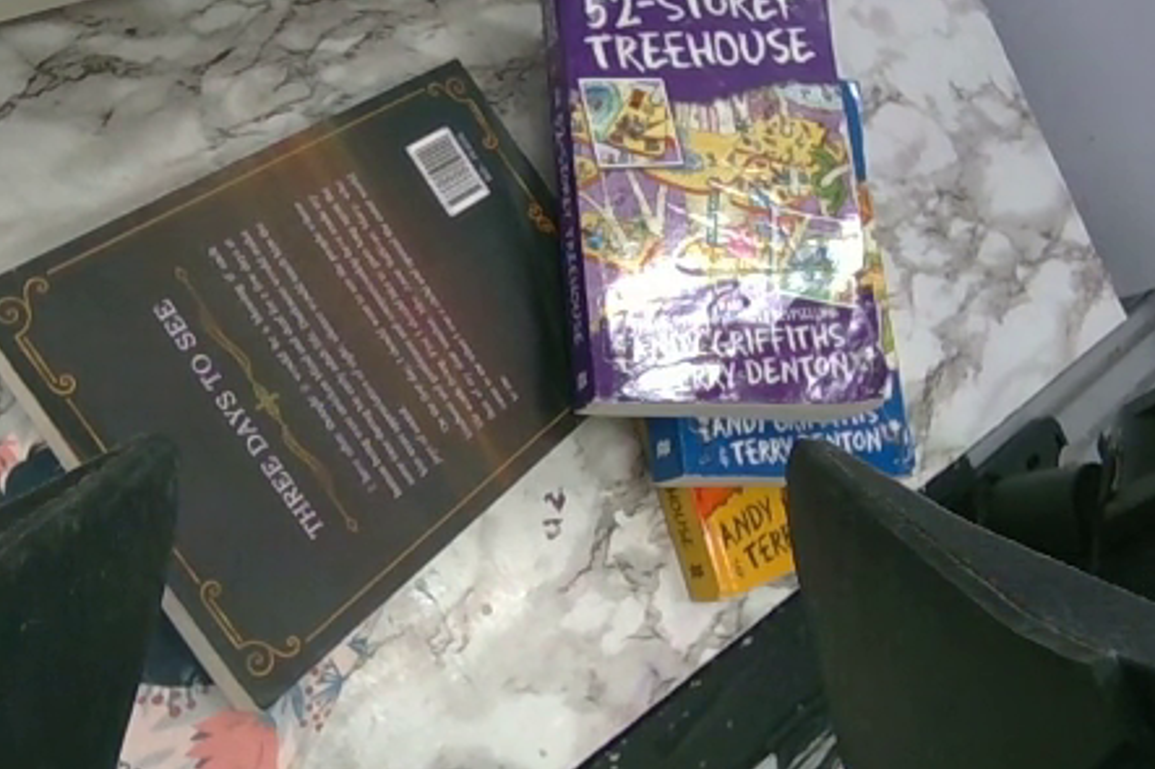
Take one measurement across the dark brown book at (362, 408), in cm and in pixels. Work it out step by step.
True span ≈ 14.2 cm
Edge pixels: (206, 180), (449, 535)
Span in pixels = √((449 − 206)² + (535 − 180)²) = 430 px
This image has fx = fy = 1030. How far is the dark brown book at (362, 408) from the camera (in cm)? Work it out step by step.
Depth = focal length × true span ÷ span in pixels = 1030 × 14.2 ÷ 430 = 34.0 cm
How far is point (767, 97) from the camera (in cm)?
43.6
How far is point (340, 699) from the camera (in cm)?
34.7
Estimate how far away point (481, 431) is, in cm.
36.5
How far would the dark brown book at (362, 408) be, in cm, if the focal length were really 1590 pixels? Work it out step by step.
Depth = focal length × true span ÷ span in pixels = 1590 × 14.2 ÷ 430 = 52.5 cm
